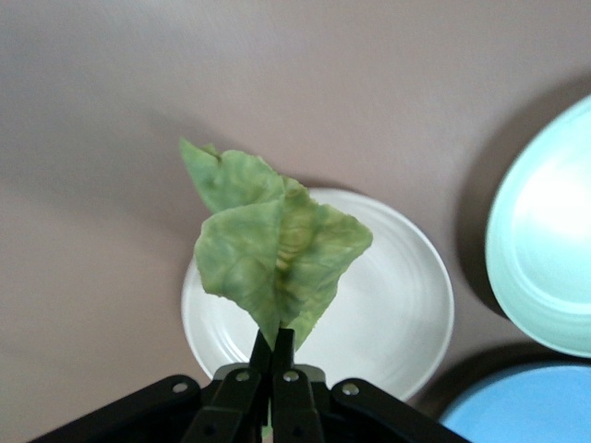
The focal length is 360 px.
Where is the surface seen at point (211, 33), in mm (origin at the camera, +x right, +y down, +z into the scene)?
(-56, -124, 229)

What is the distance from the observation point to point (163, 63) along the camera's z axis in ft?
0.77

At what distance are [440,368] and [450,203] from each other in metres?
0.14

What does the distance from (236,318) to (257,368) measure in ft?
0.53

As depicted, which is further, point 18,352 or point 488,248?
point 18,352

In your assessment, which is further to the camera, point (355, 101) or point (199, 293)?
point (199, 293)

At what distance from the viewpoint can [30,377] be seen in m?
0.32

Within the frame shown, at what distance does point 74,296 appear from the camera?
0.29 m

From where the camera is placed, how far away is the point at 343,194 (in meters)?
0.24

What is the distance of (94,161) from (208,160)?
6.51 inches

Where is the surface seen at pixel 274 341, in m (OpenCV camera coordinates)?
(-0.010, 0.047, 0.143)

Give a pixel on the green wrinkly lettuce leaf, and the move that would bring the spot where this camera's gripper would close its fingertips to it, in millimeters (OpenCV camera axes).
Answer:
(278, 259), offset (3, -49, -24)

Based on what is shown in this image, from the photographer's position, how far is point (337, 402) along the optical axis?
0.11 meters

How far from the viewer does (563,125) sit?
0.22 meters

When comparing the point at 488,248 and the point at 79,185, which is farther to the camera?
the point at 79,185

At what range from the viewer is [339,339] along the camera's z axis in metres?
0.28

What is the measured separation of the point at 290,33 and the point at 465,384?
0.31 m

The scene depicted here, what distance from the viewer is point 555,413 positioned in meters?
0.30
